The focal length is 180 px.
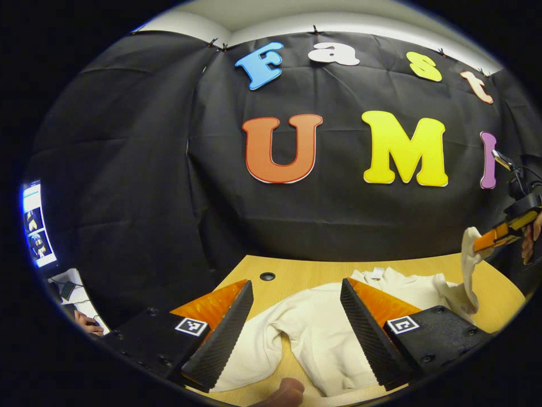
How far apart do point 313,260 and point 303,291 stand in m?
0.22

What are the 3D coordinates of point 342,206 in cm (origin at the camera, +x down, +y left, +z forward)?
(1.1, -23.7, 56.8)

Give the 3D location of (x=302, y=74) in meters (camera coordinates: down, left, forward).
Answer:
(-0.601, -0.100, 0.552)

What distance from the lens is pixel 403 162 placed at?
46.0cm

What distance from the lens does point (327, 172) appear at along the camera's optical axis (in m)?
0.57

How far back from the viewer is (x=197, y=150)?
68.4 cm

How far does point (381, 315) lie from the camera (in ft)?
0.22

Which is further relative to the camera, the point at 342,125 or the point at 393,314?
the point at 342,125

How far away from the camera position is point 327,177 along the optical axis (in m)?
0.57

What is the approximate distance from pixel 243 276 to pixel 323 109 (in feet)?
2.35

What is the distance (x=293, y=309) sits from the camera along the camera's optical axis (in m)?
0.35

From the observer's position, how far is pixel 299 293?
42.5 cm

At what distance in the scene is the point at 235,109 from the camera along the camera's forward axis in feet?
2.17

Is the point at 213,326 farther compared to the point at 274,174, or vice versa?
the point at 274,174

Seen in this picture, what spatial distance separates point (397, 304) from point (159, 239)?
2.620 feet

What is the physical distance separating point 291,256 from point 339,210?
0.28 m

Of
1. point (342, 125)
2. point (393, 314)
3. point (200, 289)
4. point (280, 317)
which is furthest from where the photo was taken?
point (200, 289)

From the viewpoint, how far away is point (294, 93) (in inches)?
22.88

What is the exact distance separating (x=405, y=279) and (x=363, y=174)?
41.4 cm

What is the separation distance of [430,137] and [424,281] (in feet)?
1.84

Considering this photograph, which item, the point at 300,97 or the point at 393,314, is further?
the point at 300,97

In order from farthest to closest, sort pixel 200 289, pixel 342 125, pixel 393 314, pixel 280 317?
pixel 200 289, pixel 342 125, pixel 280 317, pixel 393 314

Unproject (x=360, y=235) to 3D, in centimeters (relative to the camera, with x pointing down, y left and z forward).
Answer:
(12.6, -30.6, 55.9)
